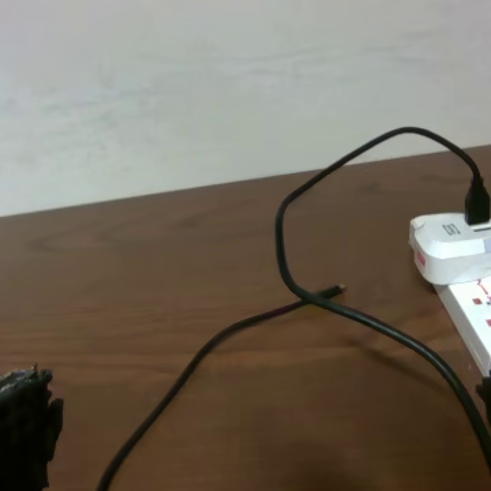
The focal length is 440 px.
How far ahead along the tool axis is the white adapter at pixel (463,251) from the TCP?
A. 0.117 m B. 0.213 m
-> B
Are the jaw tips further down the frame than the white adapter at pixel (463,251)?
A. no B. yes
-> B
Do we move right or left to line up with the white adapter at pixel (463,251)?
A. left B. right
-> B
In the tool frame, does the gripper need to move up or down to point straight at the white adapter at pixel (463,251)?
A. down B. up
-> A
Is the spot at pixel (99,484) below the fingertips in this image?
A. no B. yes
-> B
